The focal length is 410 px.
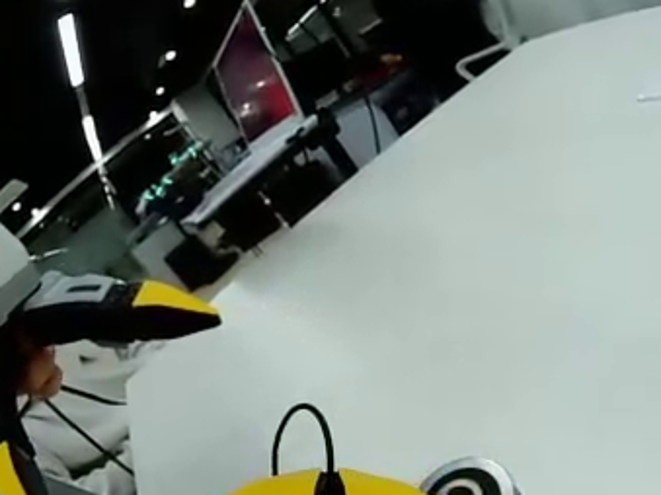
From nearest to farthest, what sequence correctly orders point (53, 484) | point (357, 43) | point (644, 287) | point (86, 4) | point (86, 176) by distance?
1. point (644, 287)
2. point (53, 484)
3. point (86, 4)
4. point (357, 43)
5. point (86, 176)

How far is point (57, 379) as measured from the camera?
23.4 cm

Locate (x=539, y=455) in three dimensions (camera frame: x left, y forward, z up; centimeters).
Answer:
(-8.5, 13.6, -8.3)

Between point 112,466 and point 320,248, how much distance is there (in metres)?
0.613

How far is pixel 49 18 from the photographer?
2115 millimetres

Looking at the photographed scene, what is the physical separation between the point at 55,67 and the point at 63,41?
0.693 m

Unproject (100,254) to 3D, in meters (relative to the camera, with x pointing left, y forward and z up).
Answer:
(2.585, 4.134, -0.054)

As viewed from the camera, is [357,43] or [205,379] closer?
[205,379]

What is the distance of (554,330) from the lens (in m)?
0.185

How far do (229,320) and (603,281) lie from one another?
39.4 centimetres

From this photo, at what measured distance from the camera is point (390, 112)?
77.25 inches

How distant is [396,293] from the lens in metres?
0.308

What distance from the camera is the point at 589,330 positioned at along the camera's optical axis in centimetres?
17.0

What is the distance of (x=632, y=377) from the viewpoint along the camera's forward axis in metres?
0.134

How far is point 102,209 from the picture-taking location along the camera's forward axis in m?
4.336

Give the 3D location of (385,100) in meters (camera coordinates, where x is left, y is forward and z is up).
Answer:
(-0.268, 1.933, 0.727)

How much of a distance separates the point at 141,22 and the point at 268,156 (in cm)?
346.1

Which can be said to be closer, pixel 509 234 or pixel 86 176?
pixel 509 234

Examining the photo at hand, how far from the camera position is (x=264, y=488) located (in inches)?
3.29

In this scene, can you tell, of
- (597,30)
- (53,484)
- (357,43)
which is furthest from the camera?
(357,43)

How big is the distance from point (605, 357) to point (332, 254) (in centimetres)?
32.5

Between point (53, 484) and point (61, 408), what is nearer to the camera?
point (53, 484)

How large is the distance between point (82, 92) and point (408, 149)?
12.409 ft
